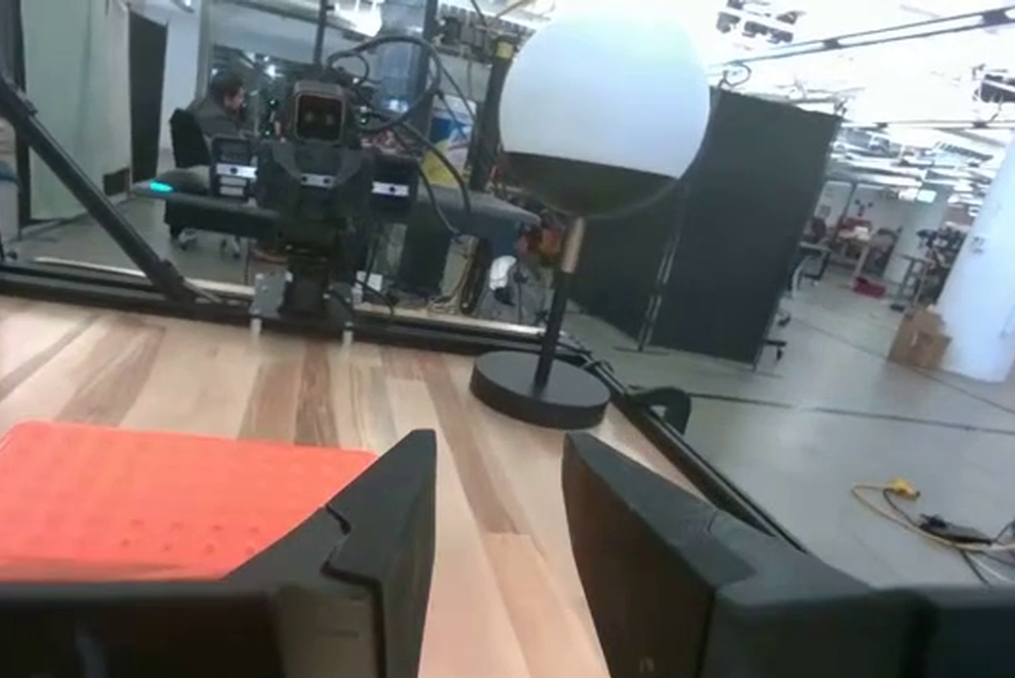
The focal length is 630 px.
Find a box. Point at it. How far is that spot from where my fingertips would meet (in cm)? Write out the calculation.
Where the fingertips would meet: pixel (502, 455), depth ≈ 10.9 cm
Box: pixel (922, 342), depth ≈ 460.2 cm
Forward = object depth - fingertip depth = 460.2 - 10.9 = 449.3 cm
Right of the fingertips ≈ 357.5 cm
Down from the fingertips ≈ -7.0 cm
Distance = sqrt(forward^2 + right^2 + down^2) = sqrt(449.3^2 + 357.5^2 + (-7.0)^2) = 574.2 cm
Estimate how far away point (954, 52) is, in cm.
439.1
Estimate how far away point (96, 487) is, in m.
0.29
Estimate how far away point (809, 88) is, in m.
4.75
